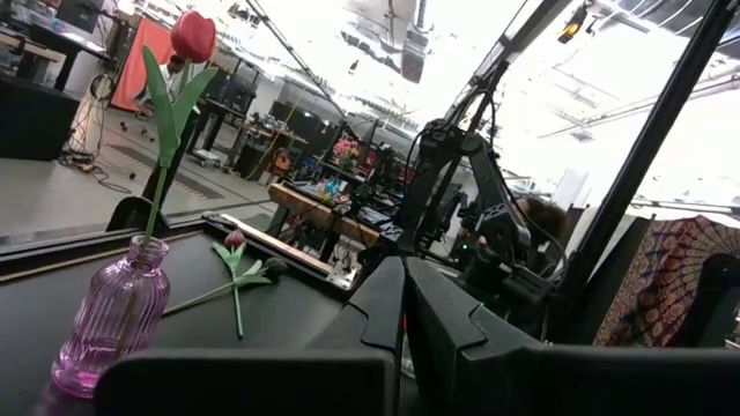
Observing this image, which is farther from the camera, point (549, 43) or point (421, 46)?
point (421, 46)

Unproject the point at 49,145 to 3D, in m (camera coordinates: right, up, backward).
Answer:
(-2.609, 0.533, -2.990)

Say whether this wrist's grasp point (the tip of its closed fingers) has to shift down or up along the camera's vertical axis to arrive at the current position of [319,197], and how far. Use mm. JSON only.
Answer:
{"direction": "up", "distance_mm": 92}

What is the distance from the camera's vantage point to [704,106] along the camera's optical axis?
3250 mm

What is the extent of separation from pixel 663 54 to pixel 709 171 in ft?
4.528

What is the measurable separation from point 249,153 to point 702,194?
5.540 meters

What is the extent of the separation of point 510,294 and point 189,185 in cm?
438.7

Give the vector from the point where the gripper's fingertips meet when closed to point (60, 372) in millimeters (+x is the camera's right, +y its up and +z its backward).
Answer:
(-257, -109, -184)

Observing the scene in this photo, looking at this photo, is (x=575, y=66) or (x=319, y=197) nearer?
(x=319, y=197)

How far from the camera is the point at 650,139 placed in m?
0.697

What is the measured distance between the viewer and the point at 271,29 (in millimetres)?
5134

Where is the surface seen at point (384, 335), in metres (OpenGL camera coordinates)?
(0.002, -0.021, -0.063)

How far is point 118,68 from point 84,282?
4.352 meters

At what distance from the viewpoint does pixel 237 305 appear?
54.7 centimetres

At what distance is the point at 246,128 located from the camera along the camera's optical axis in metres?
5.448

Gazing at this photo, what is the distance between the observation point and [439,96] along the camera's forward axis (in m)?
4.890

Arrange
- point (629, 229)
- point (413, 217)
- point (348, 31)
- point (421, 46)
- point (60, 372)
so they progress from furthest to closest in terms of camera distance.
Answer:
1. point (348, 31)
2. point (421, 46)
3. point (629, 229)
4. point (413, 217)
5. point (60, 372)

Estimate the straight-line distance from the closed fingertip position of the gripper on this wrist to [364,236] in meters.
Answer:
1.668

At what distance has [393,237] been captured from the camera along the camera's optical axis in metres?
0.742

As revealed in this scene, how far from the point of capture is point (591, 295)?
3.335m

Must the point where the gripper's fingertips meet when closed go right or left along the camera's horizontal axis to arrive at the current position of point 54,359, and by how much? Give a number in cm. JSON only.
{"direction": "left", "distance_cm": 28.4}

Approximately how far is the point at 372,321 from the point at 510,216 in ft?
1.919

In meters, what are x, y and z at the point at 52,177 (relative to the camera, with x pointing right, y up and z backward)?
(-2.422, 0.255, -2.806)

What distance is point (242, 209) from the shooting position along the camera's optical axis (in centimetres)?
422.5

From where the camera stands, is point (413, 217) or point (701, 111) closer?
point (413, 217)

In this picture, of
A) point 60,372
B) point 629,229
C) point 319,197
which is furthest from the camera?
point 629,229

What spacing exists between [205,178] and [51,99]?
6.903 feet
